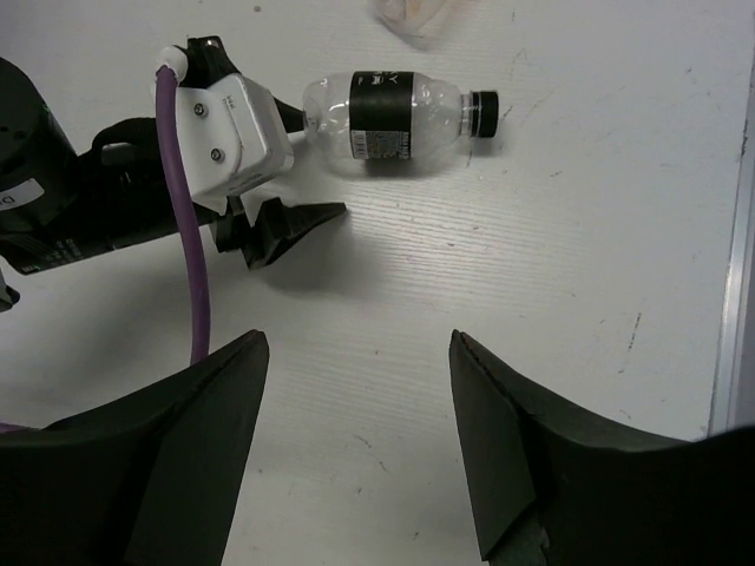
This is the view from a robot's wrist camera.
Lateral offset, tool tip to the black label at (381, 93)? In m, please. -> Right by 0.007 m
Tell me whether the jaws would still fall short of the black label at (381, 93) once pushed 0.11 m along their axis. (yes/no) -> Yes
